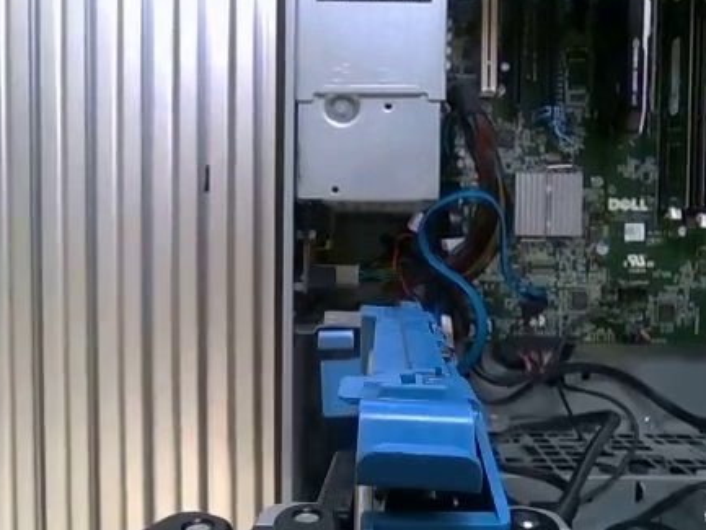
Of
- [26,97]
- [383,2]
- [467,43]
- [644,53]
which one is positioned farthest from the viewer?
[26,97]

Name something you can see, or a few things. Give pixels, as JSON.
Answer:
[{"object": "looped blue cable", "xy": [429, 242]}]

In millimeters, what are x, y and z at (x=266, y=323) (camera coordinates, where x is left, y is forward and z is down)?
(61, 453, 41)

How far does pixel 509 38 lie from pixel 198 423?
33.7 centimetres

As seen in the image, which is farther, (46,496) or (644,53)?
(46,496)

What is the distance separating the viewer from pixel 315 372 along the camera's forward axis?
1.010ft

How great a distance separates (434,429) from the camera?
10.5 centimetres

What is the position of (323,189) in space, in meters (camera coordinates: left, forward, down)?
(0.013, 0.283, -0.033)

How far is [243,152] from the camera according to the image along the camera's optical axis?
17.78 inches

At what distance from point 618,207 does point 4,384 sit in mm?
444

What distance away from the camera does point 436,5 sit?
279mm

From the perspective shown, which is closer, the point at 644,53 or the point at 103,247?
the point at 644,53

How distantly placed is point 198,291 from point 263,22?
193 mm

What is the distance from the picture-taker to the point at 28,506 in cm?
46.0

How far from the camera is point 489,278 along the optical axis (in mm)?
424

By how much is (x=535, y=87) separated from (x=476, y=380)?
7.76 inches

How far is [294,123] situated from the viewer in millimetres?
281

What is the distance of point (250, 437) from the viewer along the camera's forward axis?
45.7 centimetres
